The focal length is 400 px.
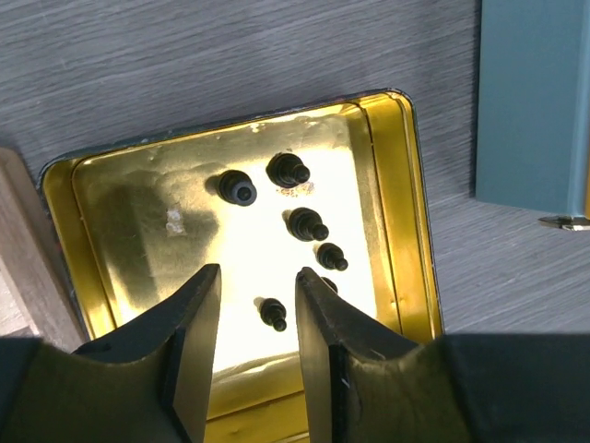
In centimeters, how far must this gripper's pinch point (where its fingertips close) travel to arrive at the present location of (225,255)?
8.4

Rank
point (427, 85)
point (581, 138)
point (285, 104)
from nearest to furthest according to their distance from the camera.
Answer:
point (581, 138) < point (285, 104) < point (427, 85)

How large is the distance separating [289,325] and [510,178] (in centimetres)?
15.2

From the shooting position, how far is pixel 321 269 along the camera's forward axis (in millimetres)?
245

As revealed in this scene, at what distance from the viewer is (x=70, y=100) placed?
0.652ft

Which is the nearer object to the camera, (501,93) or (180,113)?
(180,113)

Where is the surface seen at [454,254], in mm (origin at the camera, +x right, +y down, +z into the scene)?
(105, 22, 271)

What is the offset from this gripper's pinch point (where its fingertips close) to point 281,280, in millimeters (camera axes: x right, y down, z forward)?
(7, 15, 91)

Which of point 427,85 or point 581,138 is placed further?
point 427,85

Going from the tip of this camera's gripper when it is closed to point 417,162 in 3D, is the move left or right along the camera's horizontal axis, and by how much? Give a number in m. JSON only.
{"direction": "right", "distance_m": 0.073}

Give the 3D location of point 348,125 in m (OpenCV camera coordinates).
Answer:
(0.030, -0.055, 0.234)

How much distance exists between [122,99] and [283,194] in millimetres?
102

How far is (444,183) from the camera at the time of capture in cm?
26.1

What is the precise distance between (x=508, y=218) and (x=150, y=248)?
0.23 metres

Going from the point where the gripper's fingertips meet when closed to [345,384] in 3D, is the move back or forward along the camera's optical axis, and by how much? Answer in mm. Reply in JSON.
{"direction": "back", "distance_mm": 89}

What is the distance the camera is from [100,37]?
0.20m

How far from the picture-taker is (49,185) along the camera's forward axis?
156mm

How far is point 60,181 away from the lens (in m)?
0.17

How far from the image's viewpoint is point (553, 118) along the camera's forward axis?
8.01 inches

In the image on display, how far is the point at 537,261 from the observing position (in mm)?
290

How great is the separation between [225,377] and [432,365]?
225mm

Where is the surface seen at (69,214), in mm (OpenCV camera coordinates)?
(-107, -3, 181)

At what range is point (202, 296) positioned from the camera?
4.18 inches

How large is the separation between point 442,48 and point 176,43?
15.7 centimetres

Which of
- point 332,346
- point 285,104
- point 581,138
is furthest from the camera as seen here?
point 285,104

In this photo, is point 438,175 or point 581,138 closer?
point 581,138

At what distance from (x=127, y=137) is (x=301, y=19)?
116 mm
